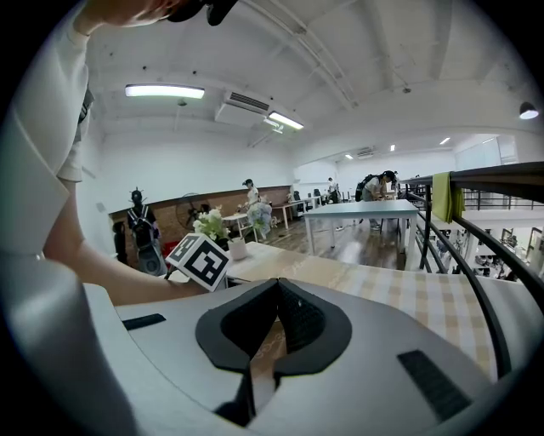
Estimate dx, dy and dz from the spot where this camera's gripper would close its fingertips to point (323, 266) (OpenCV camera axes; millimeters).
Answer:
(164, 116, 312)

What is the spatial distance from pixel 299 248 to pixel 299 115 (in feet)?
12.079

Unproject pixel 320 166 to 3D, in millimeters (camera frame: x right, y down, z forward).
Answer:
(2055, -2491, 5781)

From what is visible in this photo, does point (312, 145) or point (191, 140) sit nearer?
point (191, 140)

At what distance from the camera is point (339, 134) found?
3.272 m

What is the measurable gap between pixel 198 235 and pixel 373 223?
10.614ft

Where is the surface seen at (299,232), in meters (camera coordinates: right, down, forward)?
(0.562, 0.381, 3.317)

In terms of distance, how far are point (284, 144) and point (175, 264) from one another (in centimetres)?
525.6

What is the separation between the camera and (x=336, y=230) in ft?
9.472

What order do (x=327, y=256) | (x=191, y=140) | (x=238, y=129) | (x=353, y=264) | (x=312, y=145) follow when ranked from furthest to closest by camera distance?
(x=312, y=145) → (x=238, y=129) → (x=191, y=140) → (x=327, y=256) → (x=353, y=264)

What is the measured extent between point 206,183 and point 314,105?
138.18 inches

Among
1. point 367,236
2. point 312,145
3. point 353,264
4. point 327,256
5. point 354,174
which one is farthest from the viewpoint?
point 354,174

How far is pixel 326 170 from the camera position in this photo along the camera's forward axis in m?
5.909

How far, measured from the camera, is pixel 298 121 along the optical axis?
3092 mm

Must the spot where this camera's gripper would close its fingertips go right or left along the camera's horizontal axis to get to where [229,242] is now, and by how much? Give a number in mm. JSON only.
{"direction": "left", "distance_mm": 230}

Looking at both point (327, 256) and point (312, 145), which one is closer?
point (327, 256)

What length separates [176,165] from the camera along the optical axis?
7.616 feet

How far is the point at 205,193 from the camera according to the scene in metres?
2.822

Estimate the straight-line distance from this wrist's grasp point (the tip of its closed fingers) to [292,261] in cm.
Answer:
41.7

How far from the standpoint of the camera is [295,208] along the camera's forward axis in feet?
16.374

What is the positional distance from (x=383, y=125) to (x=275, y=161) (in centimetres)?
349.8

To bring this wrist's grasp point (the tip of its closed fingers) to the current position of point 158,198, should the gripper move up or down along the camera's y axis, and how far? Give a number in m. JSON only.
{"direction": "up", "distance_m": 0.464}

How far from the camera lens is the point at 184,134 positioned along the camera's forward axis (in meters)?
2.340

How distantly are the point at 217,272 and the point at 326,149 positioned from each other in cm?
450.9

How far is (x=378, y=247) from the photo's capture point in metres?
1.691

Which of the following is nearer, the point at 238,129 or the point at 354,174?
the point at 238,129

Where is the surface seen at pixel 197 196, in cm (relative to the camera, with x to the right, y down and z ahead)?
(-179.6, -49.1, 258.0)
